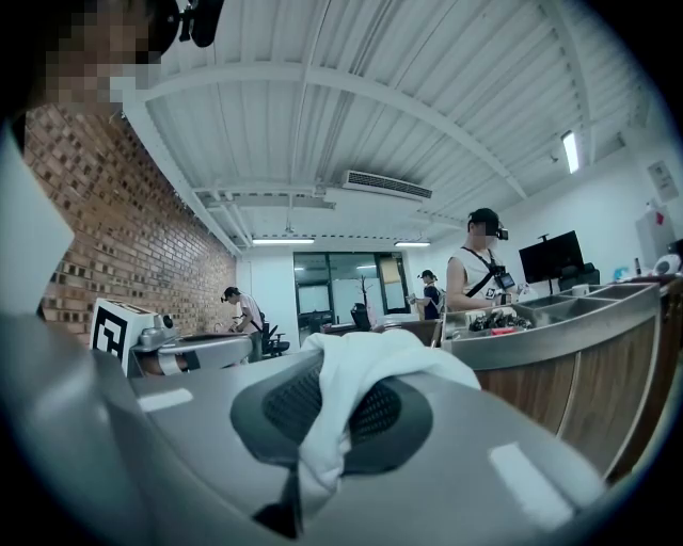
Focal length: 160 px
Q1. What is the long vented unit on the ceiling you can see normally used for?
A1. It is normally used to heat or cool the air in a room.

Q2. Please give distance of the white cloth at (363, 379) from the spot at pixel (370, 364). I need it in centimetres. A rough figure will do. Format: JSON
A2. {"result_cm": 1}

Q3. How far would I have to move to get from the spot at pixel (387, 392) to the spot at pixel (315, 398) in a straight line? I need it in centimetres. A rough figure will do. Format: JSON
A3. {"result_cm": 5}

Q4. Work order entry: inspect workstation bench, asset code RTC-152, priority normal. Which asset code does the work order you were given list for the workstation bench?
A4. The work order lists the asset code RTC-152.

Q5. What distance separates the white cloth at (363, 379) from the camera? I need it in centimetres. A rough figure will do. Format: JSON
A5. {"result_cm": 8}

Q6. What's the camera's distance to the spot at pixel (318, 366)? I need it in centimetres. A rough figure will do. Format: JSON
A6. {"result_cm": 9}

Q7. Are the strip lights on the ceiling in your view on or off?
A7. The strip lights are on.

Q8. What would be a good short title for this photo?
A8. People at work in a bright workshop

